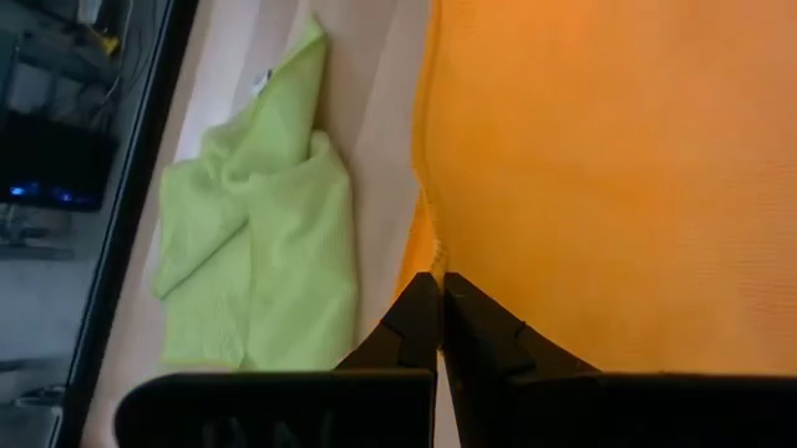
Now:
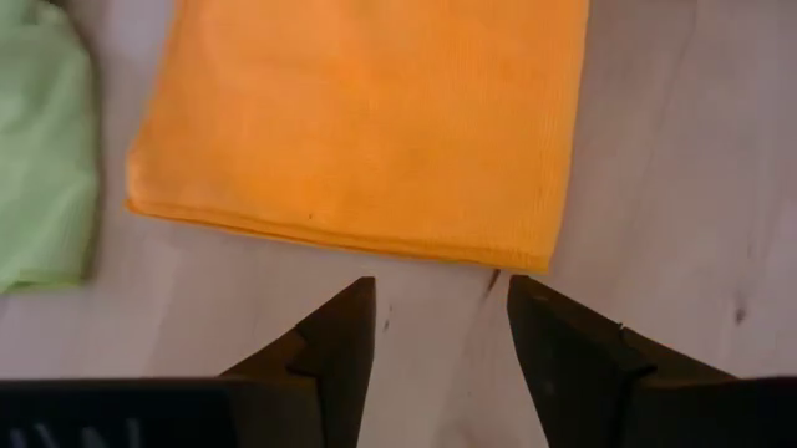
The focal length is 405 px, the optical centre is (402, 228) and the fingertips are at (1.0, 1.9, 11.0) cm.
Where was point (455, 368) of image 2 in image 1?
out of view
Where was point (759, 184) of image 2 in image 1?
out of view
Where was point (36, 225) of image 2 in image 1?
[310, 328]
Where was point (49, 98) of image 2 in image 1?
[320, 217]
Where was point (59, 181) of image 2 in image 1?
[327, 290]
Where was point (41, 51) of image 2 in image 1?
[316, 179]
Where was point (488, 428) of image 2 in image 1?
out of view
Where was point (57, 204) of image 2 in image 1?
[327, 311]
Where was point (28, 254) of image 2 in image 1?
[303, 350]
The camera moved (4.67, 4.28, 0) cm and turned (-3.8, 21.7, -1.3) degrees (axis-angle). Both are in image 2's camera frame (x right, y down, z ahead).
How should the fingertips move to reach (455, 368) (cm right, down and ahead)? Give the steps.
In image 1: out of view, so can't triangulate
Estimated depth ≈ 16.6 cm
Right of the camera = (x - centre x) * depth / focal length = (455 - 402) * 16.6 / 405 = 2.2 cm
Down from the camera = (y - centre y) * depth / focal length = (368 - 228) * 16.6 / 405 = 5.7 cm
Offset = (right, down, depth) - fingertips = (2.2, 5.7, 16.6) - (1.0, 1.9, 11.0) = (1.2, 3.8, 5.6) cm
Would the fingertips close on that exact spot? no
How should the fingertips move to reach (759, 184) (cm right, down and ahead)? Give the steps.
In image 1: out of view, so can't triangulate
Estimated depth ≈ 14.9 cm
Right of the camera ≈ 13.3 cm
Down from the camera ≈ -1.6 cm
Offset = (right, down, depth) - fingertips = (13.3, -1.6, 14.9) - (1.0, 1.9, 11.0) = (12.3, -3.5, 3.9) cm
Would the fingertips close on that exact spot? no
